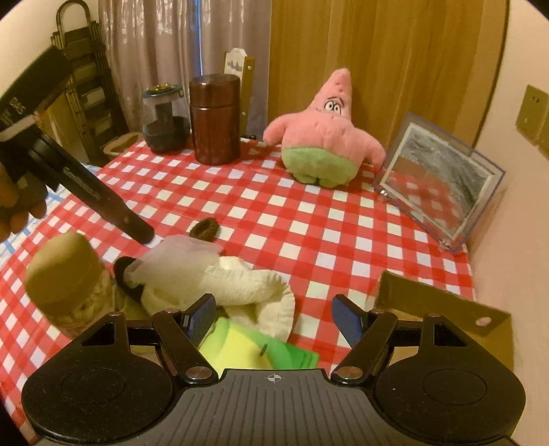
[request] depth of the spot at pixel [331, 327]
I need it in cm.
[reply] ~29.4 cm
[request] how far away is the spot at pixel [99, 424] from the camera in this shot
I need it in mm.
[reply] ~32 mm
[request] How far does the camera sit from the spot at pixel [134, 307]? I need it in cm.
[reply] ~25.0 cm
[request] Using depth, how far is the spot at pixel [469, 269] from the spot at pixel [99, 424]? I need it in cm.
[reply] ~49.9 cm
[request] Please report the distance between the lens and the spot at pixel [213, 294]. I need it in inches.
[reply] ~10.2 in
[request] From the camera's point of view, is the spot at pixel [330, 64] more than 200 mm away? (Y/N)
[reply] Y
